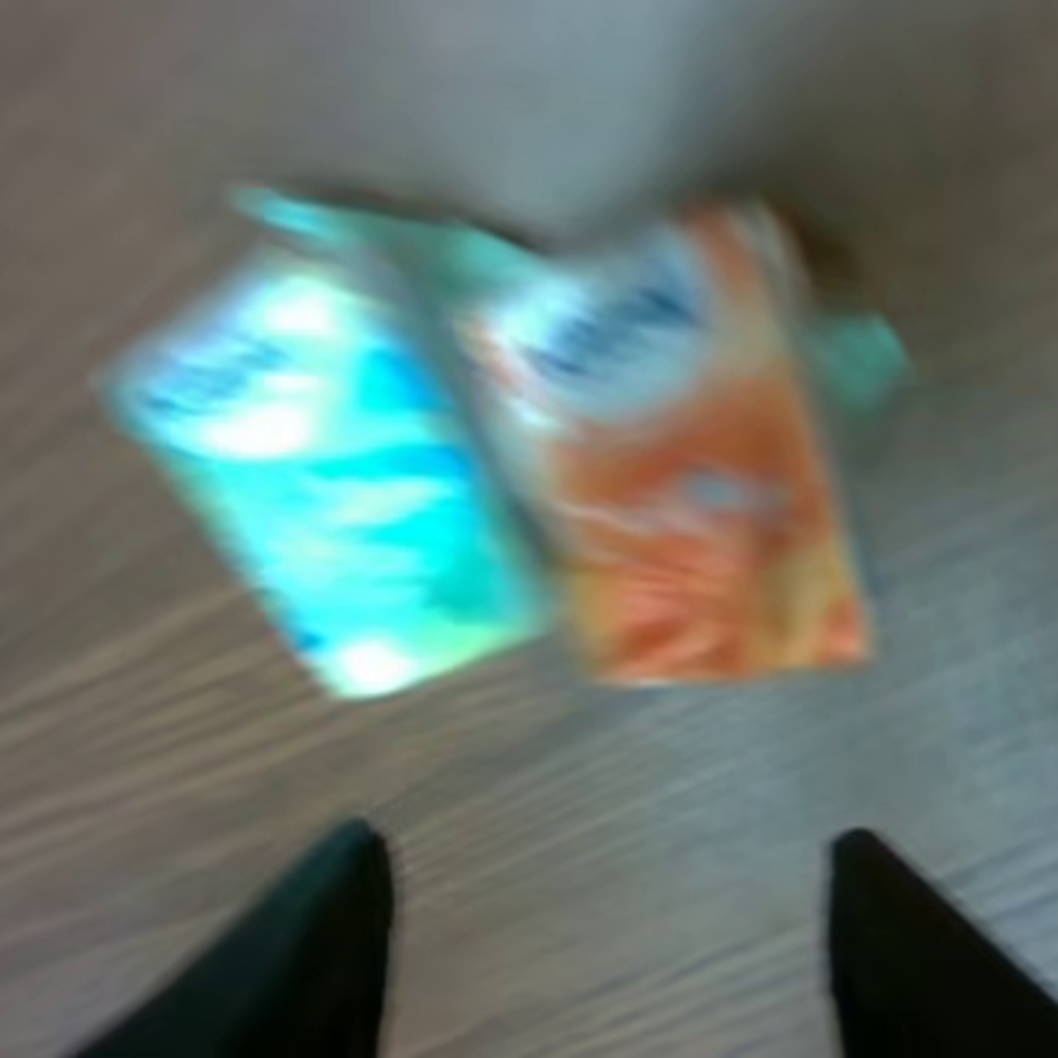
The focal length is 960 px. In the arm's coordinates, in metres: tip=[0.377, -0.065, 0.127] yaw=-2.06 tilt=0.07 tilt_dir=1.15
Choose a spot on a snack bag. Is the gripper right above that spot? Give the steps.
Snack bag: at (636, 342)
Where the gripper would land: (662, 561)
Error right in the image ≈ -0.005 m
Error up in the image ≈ 0.036 m
Image right, in the arm's axes = (cos(yaw), sin(yaw)) = (cos(-2.06), sin(-2.06)) = (-0.470, -0.883)
Image up, in the arm's axes = (-sin(yaw), cos(yaw)) = (0.883, -0.470)
Move = error right × image right + error up × image up = -0.005 × (-0.470, -0.883) + 0.036 × (0.883, -0.470) = (0.034, -0.013) m
Target = tip + move = (0.377, -0.065) + (0.034, -0.013) = (0.411, -0.078) m
Distance to move = √(0.034² + (-0.013)²) = 0.036 m
Lined up (within 0.02 m)? 0.036 ≥ 0.02, so no
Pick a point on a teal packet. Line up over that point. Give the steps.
Teal packet: at (277, 398)
Where the gripper would land: (662, 561)
Error right in the image ≈ -0.064 m
Error up in the image ≈ 0.025 m
Image right, in the arm's axes = (cos(yaw), sin(yaw)) = (cos(-2.06), sin(-2.06)) = (-0.470, -0.883)
Image up, in the arm's axes = (-sin(yaw), cos(yaw)) = (0.883, -0.470)
Move = error right × image right + error up × image up = -0.064 × (-0.470, -0.883) + 0.025 × (0.883, -0.470) = (0.052, 0.045) m
Target = tip + move = (0.377, -0.065) + (0.052, 0.045) = (0.429, -0.020) m
Distance to move = √(0.052² + 0.045²) = 0.069 m
Lined up before moving (within 0.02 m)? 0.069 ≥ 0.02, so no
